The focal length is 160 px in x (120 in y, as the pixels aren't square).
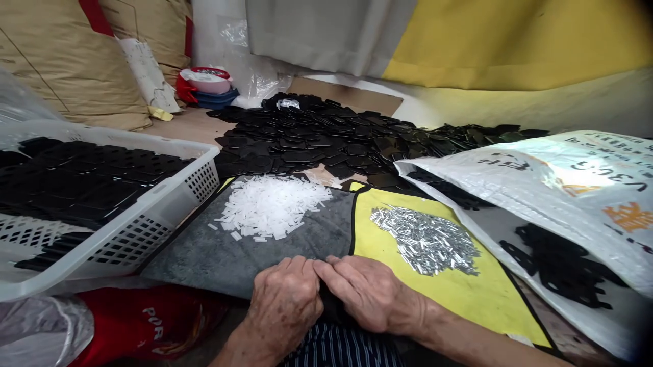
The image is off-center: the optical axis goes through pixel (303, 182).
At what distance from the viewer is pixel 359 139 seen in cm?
55.8

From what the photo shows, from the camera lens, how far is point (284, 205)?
317mm

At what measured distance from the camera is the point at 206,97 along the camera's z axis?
663 millimetres

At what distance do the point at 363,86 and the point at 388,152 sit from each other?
0.45m

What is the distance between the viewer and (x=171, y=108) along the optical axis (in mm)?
608

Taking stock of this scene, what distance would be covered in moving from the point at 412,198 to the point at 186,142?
50.4cm

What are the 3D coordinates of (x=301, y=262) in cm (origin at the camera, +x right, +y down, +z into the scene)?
(-0.3, 13.3, 20.0)

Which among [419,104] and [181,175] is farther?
[419,104]

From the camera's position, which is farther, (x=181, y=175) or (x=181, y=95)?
(x=181, y=95)

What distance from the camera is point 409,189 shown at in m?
0.42

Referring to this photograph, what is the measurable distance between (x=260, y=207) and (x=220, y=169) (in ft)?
0.62

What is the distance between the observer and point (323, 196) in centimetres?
36.1

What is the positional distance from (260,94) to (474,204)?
89.3cm

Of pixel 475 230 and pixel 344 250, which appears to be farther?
pixel 475 230

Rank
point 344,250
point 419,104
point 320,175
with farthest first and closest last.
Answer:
point 419,104 > point 320,175 > point 344,250

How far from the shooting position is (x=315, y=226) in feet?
1.01

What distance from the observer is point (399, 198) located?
374 mm

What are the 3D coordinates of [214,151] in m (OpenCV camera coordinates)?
(-0.163, -0.075, 0.288)

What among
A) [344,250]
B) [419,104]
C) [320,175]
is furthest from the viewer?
[419,104]

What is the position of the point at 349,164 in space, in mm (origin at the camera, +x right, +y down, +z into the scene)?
(137, -72, 477)

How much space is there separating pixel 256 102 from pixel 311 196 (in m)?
0.67

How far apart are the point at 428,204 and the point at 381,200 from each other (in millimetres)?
105

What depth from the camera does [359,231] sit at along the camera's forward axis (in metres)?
0.30
